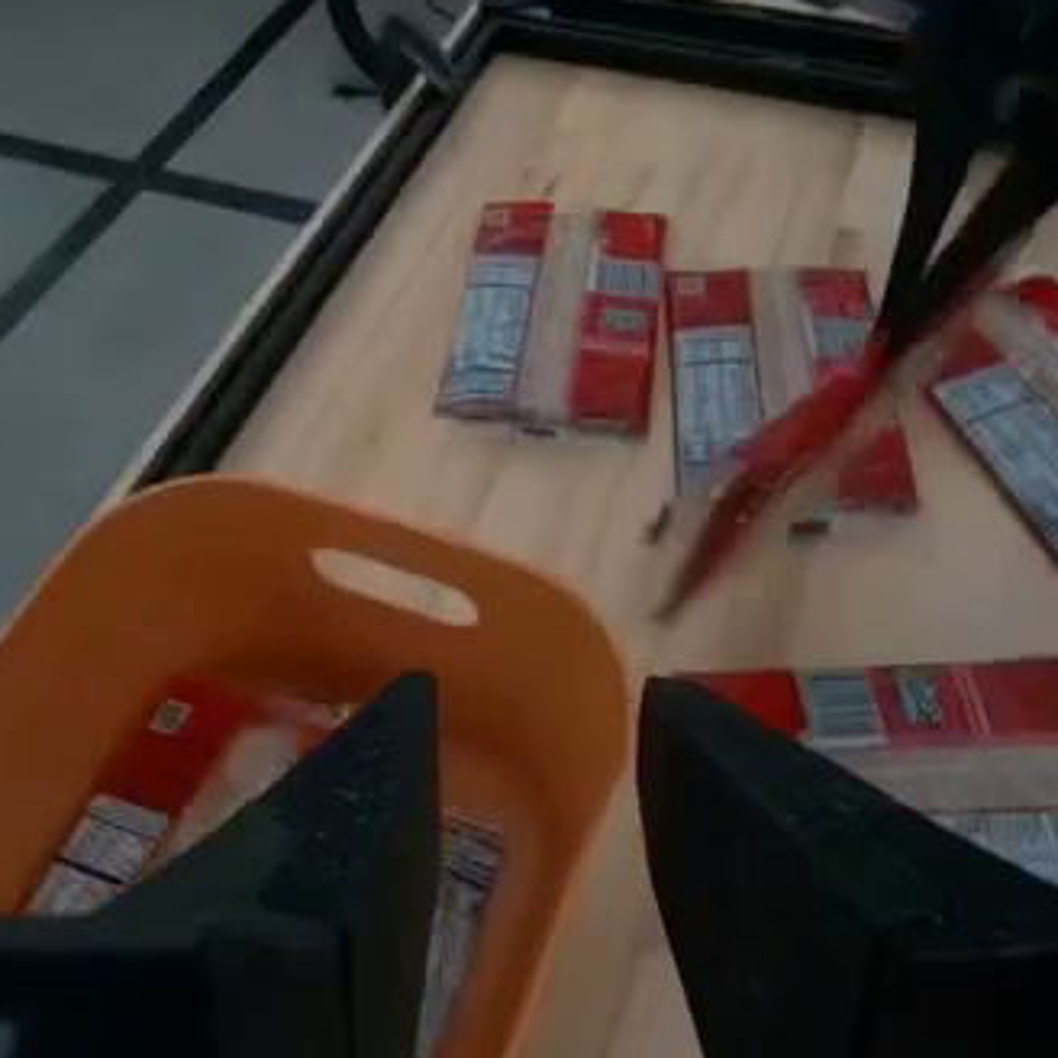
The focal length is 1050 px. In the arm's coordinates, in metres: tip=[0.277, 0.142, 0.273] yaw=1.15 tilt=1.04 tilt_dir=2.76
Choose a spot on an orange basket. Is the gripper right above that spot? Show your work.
Orange basket: at (204, 585)
Where the gripper would land: below the image
Offset right in the image ≈ -0.114 m
Offset up in the image ≈ 0.170 m
Image right, in the arm's axes = (cos(yaw), sin(yaw)) = (cos(1.15), sin(1.15)) = (0.408, 0.913)
Image up, in the arm's axes = (-sin(yaw), cos(yaw)) = (-0.913, 0.408)
Move = offset right × image right + offset up × image up = -0.114 × (0.408, 0.913) + 0.170 × (-0.913, 0.408) = (-0.202, -0.035) m
New position = tip + move = (0.277, 0.142) + (-0.202, -0.035) = (0.075, 0.107) m
Distance to move = √((-0.202)² + (-0.035)²) = 0.205 m
Lined up (within 0.02 m)? 0.205 ≥ 0.02, so no
